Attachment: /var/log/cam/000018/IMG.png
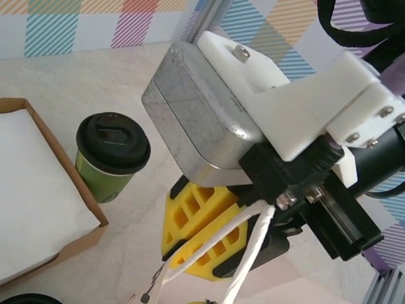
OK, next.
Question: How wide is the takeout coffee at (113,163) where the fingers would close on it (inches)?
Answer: About 3.7 in across.

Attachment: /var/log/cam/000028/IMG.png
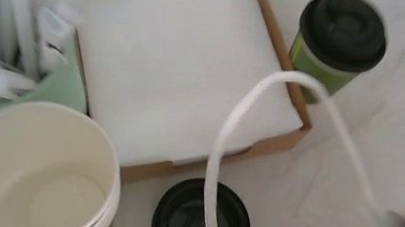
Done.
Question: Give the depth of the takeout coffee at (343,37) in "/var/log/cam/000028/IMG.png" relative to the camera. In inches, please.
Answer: 13.8 in.

